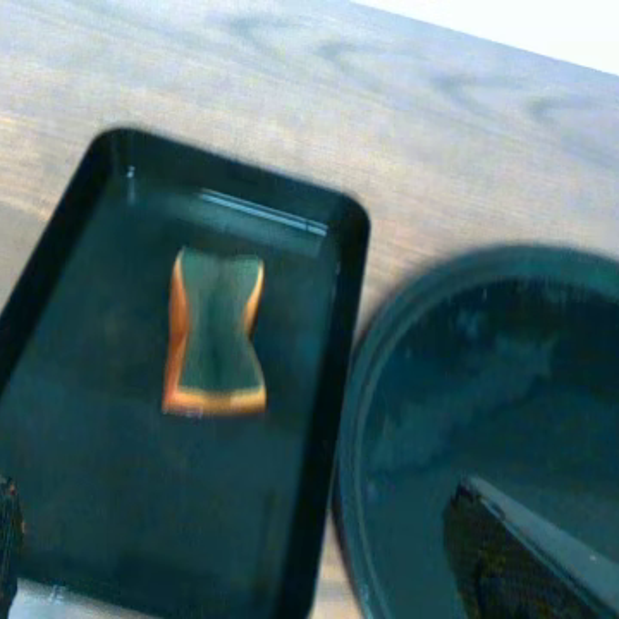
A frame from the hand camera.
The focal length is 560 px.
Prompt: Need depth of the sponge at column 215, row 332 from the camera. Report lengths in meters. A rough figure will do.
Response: 0.32m

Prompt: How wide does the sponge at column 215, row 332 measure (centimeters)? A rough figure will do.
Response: 5cm

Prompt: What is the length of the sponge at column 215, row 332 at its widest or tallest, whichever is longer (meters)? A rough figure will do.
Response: 0.10m

